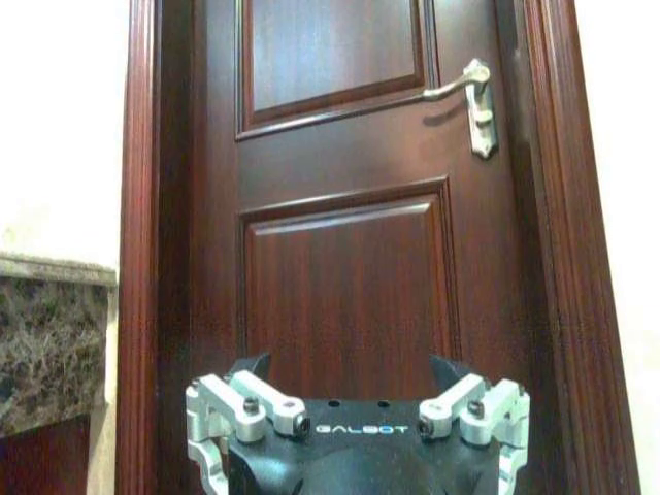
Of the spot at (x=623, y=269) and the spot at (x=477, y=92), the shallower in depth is the spot at (x=623, y=269).
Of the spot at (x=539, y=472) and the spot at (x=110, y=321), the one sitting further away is the spot at (x=110, y=321).
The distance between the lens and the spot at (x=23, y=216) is 73.8 cm.
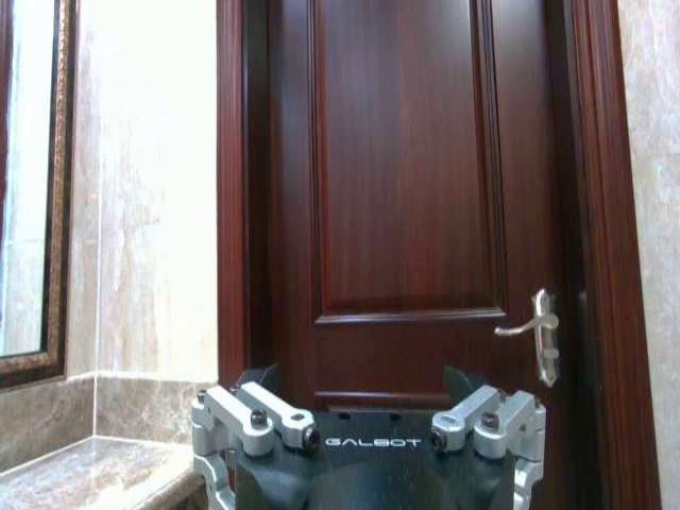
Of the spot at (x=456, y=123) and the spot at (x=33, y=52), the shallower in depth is the spot at (x=456, y=123).
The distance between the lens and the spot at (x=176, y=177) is 88.9 cm.
